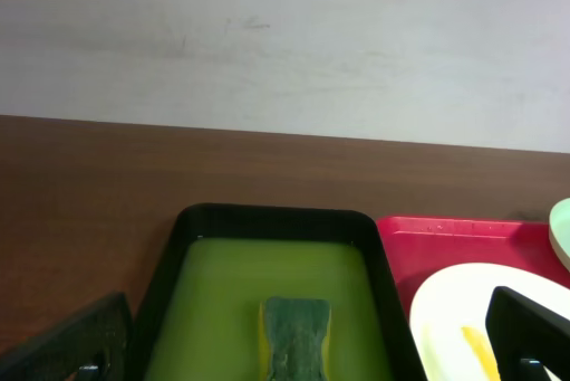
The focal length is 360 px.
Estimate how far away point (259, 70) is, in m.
0.57
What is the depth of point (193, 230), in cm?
35.1
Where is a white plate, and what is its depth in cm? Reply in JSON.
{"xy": [451, 301], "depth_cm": 31.8}
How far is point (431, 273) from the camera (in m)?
0.36
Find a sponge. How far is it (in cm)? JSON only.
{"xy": [295, 318], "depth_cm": 25.9}
